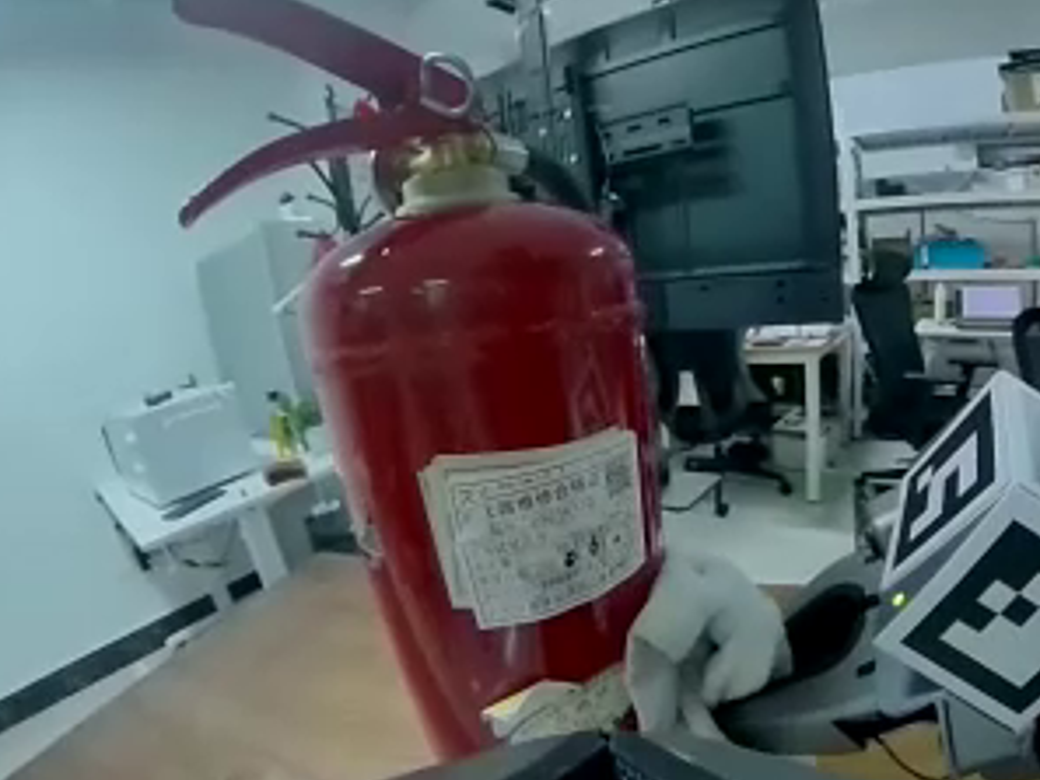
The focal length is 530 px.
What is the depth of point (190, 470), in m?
1.166
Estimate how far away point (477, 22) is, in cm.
267.7
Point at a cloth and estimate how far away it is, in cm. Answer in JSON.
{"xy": [709, 631], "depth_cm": 22.3}
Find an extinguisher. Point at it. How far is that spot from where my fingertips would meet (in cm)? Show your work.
Where the fingertips would meet: at (639, 696), depth ~ 11.0 cm
Extinguisher: at (484, 491), depth ~ 15.6 cm
Ahead = object depth - fingertip depth = 15.6 - 11.0 = 4.6 cm
Right of the fingertips ~ -4.4 cm
Down from the fingertips ~ -4.2 cm
Total distance = sqrt(ahead**2 + right**2 + down**2) = sqrt(4.6**2 + (-4.4)**2 + (-4.2)**2) = 7.6 cm
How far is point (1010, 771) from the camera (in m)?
0.165
